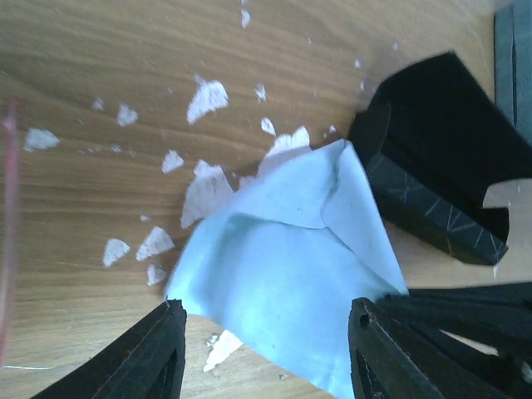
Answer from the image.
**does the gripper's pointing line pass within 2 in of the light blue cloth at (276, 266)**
Yes

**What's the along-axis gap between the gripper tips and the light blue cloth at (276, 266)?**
0.063 m

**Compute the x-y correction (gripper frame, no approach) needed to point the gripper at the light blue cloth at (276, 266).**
Right by 0.005 m / down by 0.028 m

